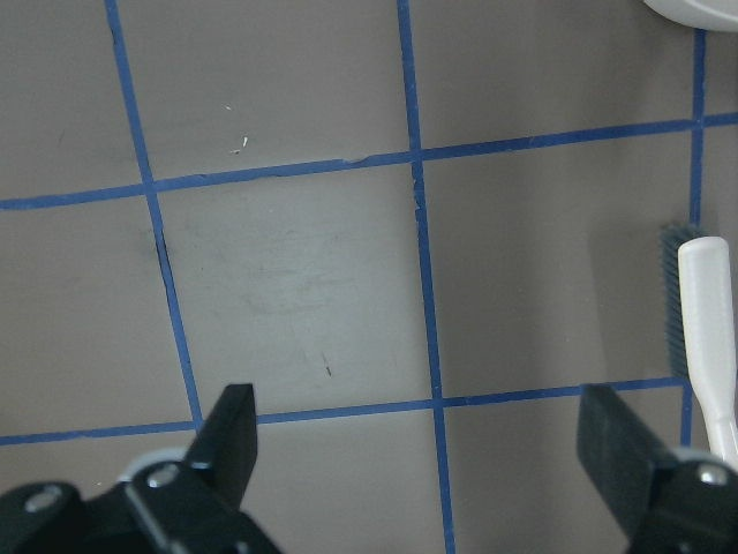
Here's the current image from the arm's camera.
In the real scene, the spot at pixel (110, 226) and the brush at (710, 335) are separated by 0.52 m, point to point.
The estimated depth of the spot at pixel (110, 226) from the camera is 0.48 m.
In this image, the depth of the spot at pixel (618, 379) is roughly 0.49 m.
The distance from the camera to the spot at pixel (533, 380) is 0.50 m.
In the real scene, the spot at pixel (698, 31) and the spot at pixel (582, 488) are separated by 0.42 m, point to point.
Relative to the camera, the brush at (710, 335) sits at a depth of 0.43 m.
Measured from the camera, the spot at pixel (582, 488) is 0.51 m away.
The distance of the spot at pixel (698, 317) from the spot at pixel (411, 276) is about 0.24 m.
